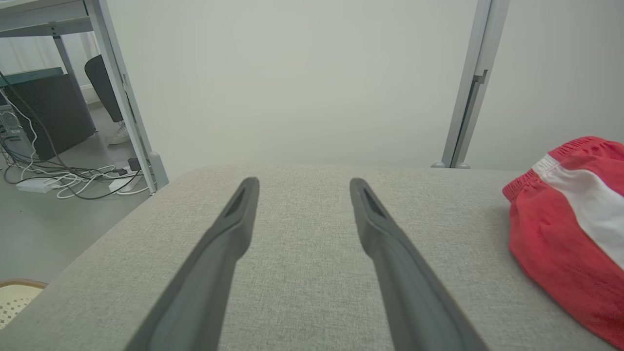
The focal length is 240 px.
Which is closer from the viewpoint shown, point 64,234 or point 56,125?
point 64,234

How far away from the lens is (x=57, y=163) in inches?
52.72

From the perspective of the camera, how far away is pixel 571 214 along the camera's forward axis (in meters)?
0.185

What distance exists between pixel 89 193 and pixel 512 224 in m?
1.516

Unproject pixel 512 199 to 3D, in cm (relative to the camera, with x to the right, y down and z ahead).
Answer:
(22.5, 3.2, 25.9)

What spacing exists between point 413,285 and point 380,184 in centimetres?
32.5

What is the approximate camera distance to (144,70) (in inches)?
27.81

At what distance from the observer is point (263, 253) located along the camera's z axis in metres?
0.256

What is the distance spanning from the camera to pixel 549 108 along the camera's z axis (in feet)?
1.958

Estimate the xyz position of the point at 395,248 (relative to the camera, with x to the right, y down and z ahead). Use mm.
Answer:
(25, 24, 71)

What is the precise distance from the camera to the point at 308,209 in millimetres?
320

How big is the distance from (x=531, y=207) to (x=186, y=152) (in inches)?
35.43

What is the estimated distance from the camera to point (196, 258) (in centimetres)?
6.6

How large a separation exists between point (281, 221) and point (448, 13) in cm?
60.9

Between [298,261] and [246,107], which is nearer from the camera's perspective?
[298,261]

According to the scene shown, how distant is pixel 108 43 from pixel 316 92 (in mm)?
683

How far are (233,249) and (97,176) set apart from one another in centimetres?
154.9

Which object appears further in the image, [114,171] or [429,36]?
[114,171]

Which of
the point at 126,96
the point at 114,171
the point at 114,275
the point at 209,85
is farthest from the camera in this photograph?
the point at 114,171

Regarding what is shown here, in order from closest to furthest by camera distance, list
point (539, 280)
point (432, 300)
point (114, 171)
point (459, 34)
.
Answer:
point (432, 300), point (539, 280), point (459, 34), point (114, 171)

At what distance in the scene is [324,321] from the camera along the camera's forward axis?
0.629 ft

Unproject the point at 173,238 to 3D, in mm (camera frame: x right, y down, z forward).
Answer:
(-170, 83, 287)

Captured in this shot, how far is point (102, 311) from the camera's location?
208mm
